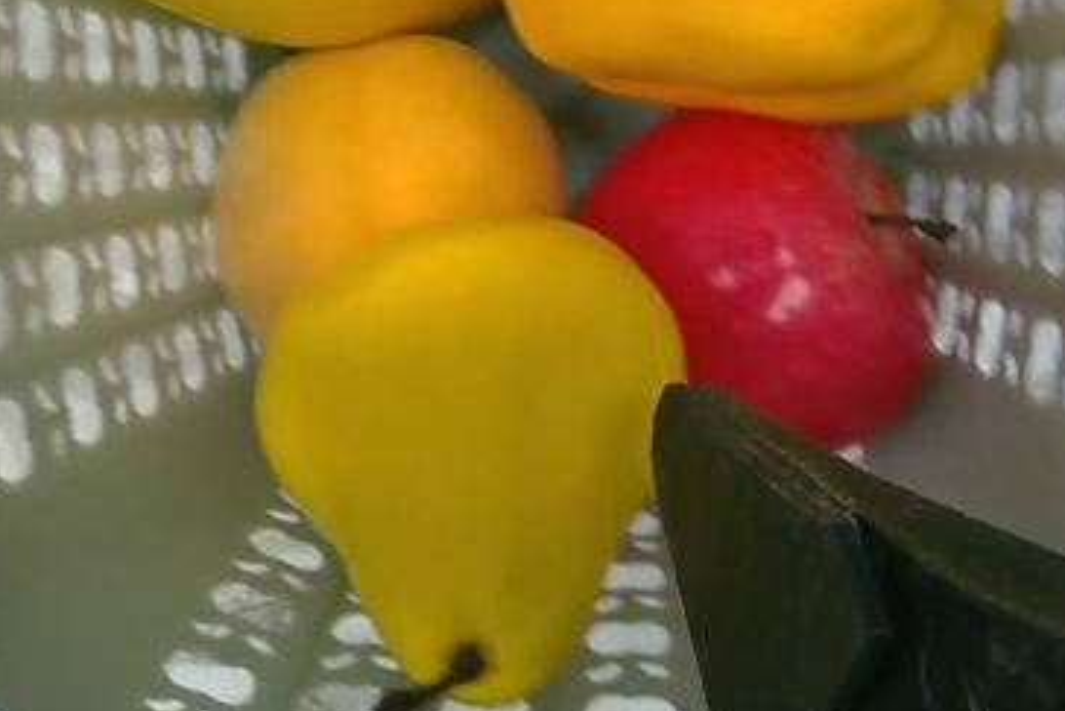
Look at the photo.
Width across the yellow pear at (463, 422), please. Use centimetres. 6.6 cm
